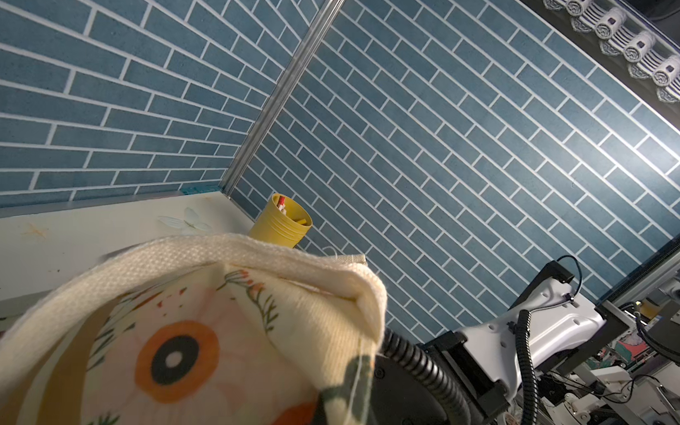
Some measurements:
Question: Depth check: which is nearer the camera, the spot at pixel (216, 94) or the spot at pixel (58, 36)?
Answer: The spot at pixel (58, 36)

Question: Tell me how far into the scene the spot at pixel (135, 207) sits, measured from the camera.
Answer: 55.7 cm

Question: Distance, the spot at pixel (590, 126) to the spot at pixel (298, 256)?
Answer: 86.4 cm

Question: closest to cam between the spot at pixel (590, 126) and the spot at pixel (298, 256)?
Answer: The spot at pixel (298, 256)

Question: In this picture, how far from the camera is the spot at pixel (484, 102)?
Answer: 71.1 cm

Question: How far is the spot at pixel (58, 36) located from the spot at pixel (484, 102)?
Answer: 80.2 cm

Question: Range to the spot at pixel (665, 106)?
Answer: 63.5 cm

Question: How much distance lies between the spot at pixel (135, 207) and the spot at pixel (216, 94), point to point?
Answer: 27.8 cm

